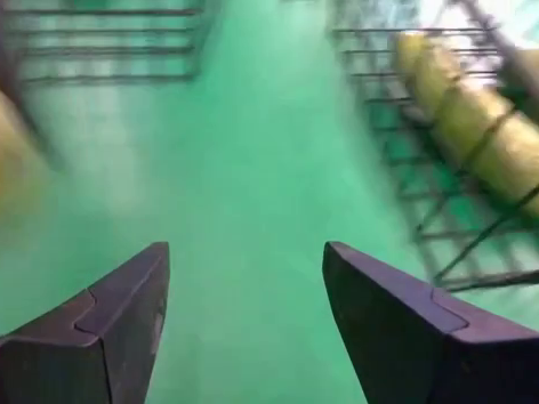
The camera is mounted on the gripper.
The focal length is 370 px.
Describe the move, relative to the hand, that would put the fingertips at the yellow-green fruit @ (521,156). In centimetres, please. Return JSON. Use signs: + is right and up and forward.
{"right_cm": 17.1, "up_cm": 0.2, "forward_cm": 12.3}

